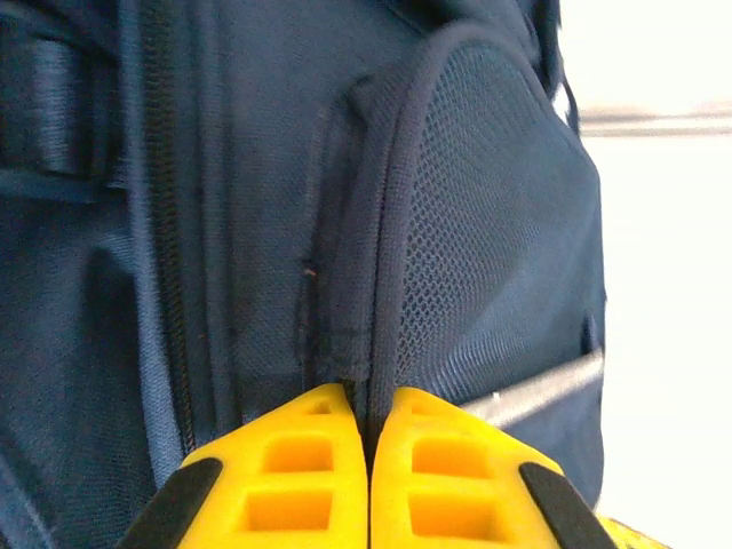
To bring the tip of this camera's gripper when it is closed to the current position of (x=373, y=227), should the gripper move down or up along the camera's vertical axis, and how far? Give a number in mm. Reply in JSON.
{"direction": "up", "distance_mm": 38}

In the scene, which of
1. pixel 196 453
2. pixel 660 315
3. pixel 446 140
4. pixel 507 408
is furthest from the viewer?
pixel 660 315

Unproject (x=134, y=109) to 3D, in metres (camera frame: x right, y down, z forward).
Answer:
(-0.045, -0.032, 0.086)

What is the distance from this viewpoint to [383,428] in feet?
0.24

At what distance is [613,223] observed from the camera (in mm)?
638

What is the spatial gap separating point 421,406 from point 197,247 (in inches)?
2.21

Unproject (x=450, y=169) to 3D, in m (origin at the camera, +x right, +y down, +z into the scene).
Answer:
(0.019, -0.022, 0.098)

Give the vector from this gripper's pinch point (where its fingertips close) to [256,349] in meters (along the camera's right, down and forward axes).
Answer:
(-0.026, -0.012, 0.007)

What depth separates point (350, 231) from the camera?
0.09m

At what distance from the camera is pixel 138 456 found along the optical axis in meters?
0.10

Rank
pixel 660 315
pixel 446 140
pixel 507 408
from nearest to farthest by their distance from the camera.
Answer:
pixel 446 140 < pixel 507 408 < pixel 660 315

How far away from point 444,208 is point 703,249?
0.65 meters

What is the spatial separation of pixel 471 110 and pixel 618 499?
2.138ft

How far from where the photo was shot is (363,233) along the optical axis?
81 millimetres

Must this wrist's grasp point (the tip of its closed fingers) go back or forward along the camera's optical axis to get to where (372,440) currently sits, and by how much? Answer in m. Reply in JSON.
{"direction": "back", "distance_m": 0.022}

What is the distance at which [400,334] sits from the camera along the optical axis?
0.09 m

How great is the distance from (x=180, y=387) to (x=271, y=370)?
20 mm

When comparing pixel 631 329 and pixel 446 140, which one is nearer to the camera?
pixel 446 140

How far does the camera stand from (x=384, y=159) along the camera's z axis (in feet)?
0.27

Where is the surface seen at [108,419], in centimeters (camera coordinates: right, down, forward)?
(-5.7, 3.2, 9.8)

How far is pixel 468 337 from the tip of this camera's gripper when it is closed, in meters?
0.03

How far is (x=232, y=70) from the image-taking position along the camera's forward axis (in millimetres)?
97

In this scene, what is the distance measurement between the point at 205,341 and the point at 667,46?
0.62 m

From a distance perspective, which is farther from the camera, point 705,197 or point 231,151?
point 705,197

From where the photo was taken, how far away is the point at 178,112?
0.297 ft

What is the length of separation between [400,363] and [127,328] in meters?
0.06

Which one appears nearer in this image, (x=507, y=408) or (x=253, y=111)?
(x=253, y=111)
